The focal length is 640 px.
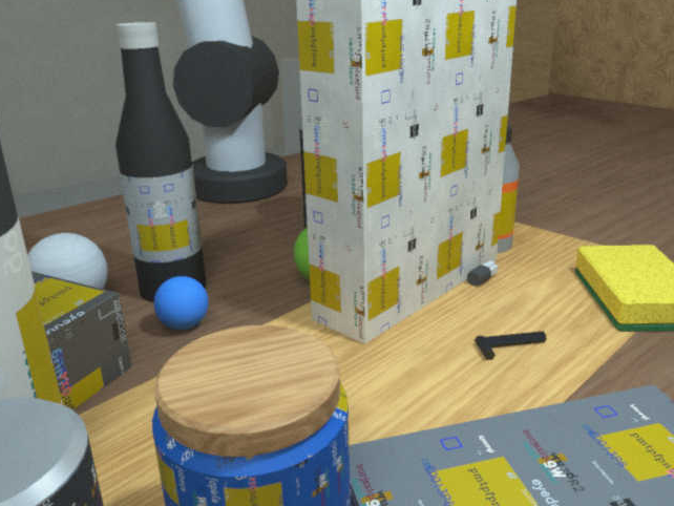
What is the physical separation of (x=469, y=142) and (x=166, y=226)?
0.262 m

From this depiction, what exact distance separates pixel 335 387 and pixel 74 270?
12.91 inches

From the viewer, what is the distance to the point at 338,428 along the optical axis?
27.7 cm

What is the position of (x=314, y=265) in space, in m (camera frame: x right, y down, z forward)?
(-0.018, 0.009, 0.503)

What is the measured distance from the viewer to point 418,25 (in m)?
0.439

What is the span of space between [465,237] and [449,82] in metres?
0.144

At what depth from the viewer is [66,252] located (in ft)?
1.715

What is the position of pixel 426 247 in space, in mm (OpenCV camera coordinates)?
(73, -5, 522)

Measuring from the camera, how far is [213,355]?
11.71 inches

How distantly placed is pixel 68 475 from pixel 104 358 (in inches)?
9.88

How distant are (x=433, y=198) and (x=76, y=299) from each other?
0.276 metres

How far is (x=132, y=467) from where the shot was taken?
0.377 meters

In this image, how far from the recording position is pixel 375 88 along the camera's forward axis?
1.387ft

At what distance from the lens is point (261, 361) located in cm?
29.2

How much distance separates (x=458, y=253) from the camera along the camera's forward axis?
564 millimetres

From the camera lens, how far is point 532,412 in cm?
38.7

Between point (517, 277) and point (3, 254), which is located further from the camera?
point (517, 277)

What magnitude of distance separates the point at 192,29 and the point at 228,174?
175 mm

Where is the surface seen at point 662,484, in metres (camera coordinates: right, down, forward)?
(0.168, 0.119, 0.331)
